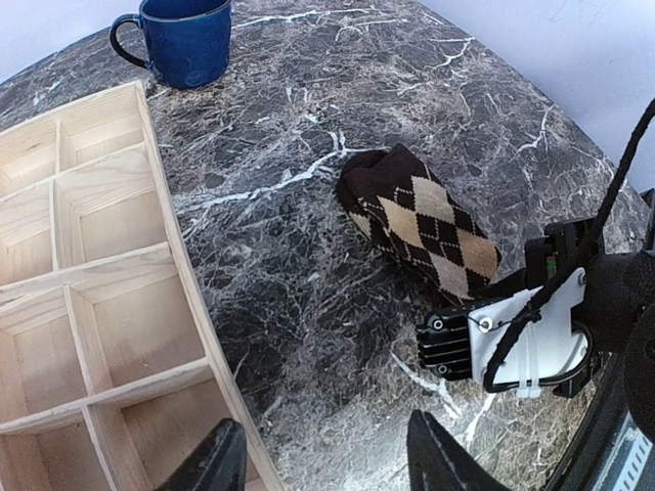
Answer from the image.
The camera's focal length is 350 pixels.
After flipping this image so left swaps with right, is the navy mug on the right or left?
right
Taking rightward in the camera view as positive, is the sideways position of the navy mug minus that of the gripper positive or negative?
negative
